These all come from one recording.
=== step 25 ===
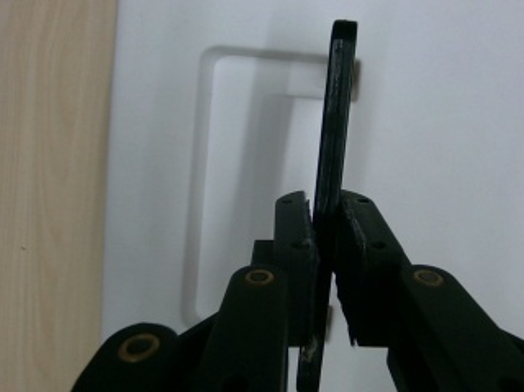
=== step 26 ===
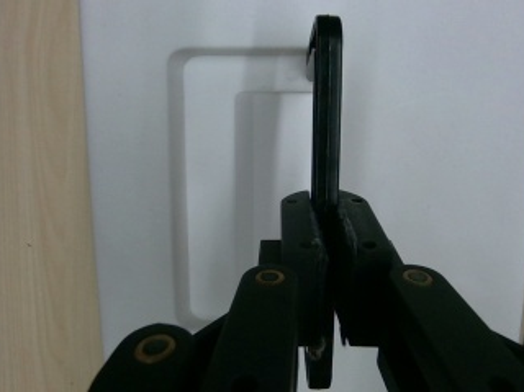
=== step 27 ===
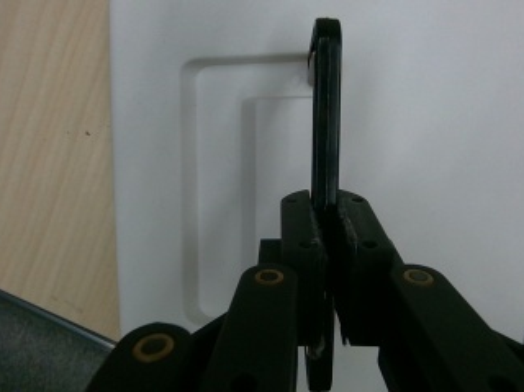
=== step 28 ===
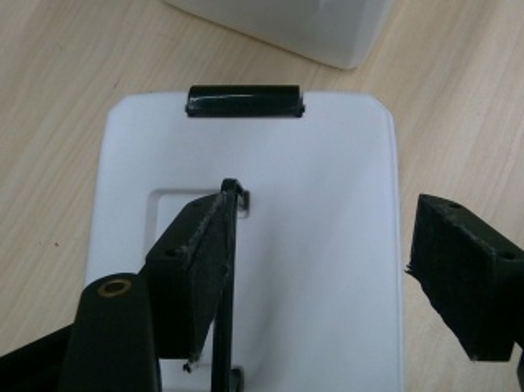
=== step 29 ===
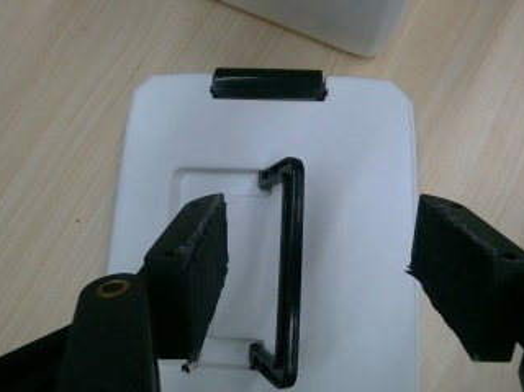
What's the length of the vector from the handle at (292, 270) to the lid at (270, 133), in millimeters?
89 millimeters
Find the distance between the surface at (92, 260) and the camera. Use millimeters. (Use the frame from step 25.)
300 millimeters
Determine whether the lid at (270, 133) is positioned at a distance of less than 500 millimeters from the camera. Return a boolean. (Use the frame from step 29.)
true
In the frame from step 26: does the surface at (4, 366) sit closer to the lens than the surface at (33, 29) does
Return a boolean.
false
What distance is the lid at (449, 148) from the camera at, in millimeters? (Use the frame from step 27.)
164 millimeters
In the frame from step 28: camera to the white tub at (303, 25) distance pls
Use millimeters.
203 millimeters
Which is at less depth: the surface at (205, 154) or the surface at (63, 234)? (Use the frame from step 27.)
the surface at (205, 154)
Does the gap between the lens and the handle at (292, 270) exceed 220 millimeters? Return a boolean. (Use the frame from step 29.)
false
